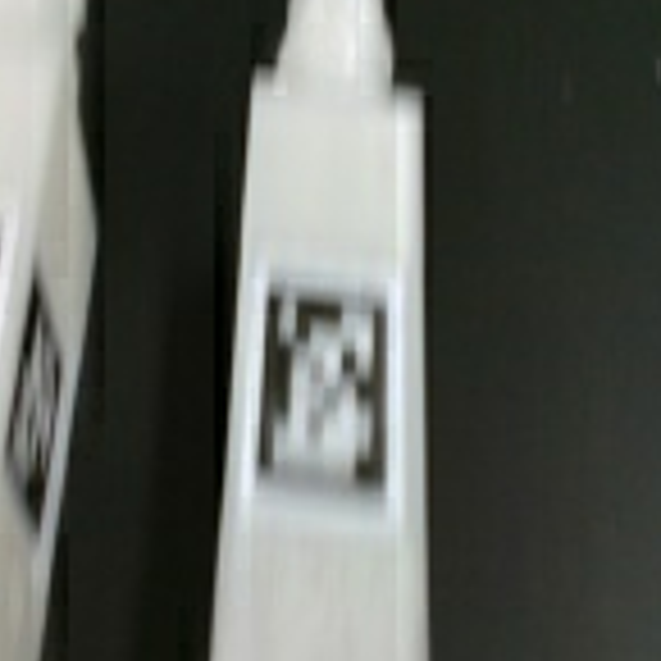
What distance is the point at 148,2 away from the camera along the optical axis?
0.175 m

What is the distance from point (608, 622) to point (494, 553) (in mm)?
21

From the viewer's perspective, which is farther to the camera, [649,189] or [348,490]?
[649,189]

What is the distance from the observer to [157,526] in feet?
0.441

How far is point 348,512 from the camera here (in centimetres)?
10.6

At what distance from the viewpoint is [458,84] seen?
0.570ft

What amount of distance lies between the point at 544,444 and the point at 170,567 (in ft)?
0.246

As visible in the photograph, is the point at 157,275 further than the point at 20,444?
Yes

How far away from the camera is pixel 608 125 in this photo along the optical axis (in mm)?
173

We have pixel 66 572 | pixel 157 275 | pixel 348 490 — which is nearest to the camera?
pixel 348 490

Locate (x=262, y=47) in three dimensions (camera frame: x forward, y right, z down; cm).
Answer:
(17.3, -1.6, -3.8)

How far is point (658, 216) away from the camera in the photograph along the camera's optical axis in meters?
0.166

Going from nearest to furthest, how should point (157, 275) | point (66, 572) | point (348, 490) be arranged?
point (348, 490) < point (66, 572) < point (157, 275)

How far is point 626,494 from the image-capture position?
0.472 feet

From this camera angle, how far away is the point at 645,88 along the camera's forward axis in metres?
0.177

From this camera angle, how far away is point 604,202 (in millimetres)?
166

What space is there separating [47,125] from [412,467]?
71 mm

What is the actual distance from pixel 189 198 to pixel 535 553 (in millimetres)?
83

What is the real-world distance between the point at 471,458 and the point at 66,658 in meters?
0.080

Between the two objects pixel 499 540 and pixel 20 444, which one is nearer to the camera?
pixel 20 444

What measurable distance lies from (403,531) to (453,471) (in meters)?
0.039

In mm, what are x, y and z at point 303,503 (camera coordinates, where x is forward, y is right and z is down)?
(106, -4, 14)

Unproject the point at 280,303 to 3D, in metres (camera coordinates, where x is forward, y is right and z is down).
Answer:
(0.116, -0.008, -0.002)
